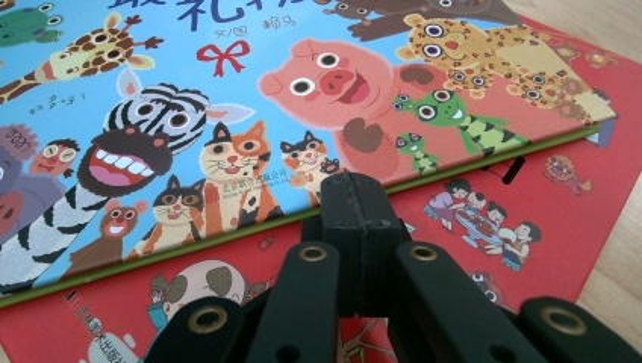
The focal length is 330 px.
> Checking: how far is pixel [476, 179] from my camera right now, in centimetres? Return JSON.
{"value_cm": 11.9}
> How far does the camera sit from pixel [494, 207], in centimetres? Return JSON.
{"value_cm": 11.6}
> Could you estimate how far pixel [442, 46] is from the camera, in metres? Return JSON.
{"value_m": 0.138}
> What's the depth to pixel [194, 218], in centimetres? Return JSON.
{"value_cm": 9.5}
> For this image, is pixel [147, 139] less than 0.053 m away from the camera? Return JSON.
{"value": false}
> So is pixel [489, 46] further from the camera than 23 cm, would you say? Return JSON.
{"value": false}
